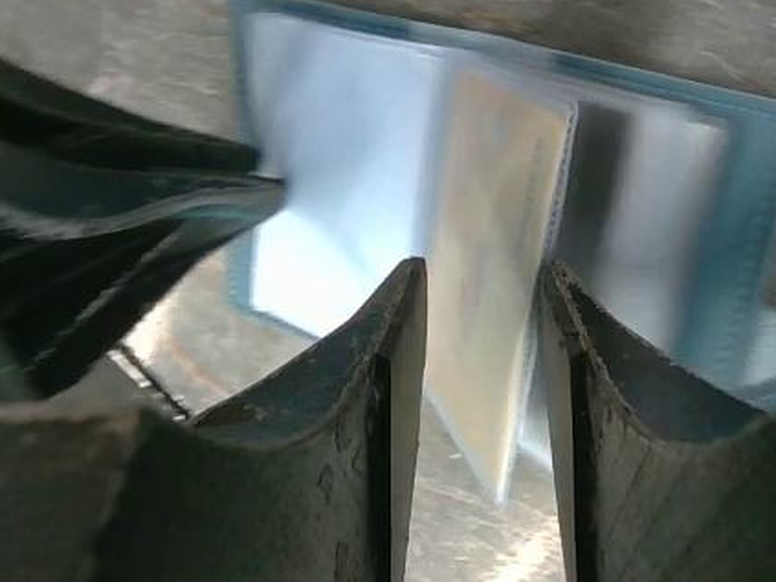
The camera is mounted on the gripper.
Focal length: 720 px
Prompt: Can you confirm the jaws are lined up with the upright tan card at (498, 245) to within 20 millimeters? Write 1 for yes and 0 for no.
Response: 1

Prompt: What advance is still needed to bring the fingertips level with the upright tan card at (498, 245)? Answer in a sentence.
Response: Looking down the gripper's axis, the fingertips are behind the upright tan card at (498, 245) by 12 millimeters.

